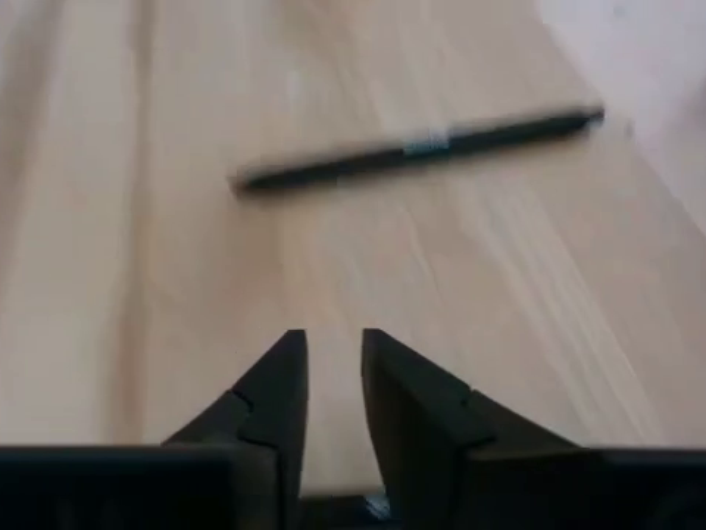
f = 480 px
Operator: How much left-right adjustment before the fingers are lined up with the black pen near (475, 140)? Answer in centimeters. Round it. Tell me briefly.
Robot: From here, 6 centimeters to the right.
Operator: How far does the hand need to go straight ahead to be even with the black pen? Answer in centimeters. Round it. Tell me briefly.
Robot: 9 centimeters along the approach axis.
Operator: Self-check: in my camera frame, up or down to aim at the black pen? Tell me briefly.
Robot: Up, as the camera sees it.
